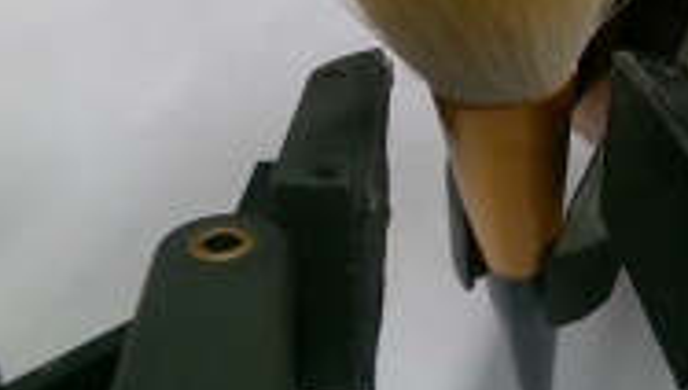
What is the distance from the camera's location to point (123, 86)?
1.064ft

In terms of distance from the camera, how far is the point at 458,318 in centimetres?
28.9

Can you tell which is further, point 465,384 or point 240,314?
point 465,384

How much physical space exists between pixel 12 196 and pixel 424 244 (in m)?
0.145

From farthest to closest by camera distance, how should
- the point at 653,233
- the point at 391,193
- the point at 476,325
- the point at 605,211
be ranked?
the point at 391,193 > the point at 476,325 > the point at 605,211 > the point at 653,233

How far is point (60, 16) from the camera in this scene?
34.3cm

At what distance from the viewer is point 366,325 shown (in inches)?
3.27

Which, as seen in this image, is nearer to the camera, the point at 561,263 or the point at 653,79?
the point at 653,79

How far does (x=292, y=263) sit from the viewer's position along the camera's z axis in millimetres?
75

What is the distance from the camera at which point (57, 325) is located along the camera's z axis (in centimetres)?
24.9

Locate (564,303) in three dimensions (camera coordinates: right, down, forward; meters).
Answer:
(0.035, 0.017, 0.124)

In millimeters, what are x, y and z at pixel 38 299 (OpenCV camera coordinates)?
(-91, 31, 254)

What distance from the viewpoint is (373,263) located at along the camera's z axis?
8.6cm

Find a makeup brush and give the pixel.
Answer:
[487, 38]

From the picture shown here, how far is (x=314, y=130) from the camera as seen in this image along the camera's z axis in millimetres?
89

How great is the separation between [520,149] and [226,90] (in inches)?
10.26

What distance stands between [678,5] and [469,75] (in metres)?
0.103
